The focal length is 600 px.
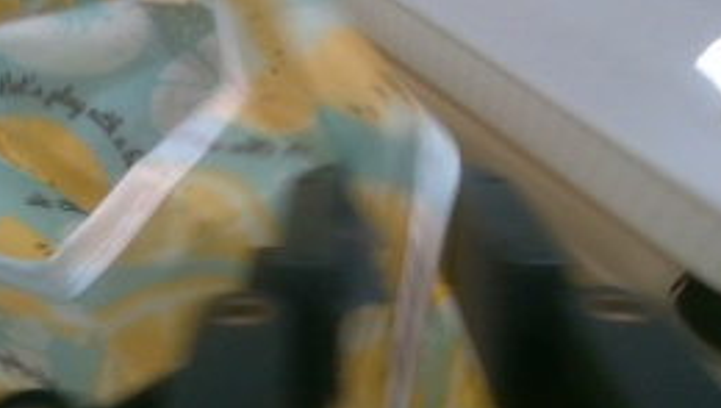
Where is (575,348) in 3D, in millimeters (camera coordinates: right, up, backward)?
(23, -16, -68)

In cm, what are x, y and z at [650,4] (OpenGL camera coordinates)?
(13.5, 9.4, -28.1)

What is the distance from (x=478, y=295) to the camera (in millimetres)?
85

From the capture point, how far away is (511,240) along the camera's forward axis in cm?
8.1

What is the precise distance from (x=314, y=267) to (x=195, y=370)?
0.022 meters

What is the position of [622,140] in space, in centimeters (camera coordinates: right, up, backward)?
(8.2, 2.0, -19.1)

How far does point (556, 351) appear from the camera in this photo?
2.89 inches

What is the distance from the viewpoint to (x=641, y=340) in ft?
0.213

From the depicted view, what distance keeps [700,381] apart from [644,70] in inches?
9.15

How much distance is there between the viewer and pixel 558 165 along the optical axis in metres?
0.221

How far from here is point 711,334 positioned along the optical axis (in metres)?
0.219

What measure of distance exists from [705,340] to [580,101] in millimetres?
102

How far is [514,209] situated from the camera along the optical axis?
9.0 centimetres

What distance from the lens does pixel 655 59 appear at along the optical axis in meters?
0.263

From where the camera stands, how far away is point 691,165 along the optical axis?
23.4 cm

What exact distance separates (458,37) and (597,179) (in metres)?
0.070
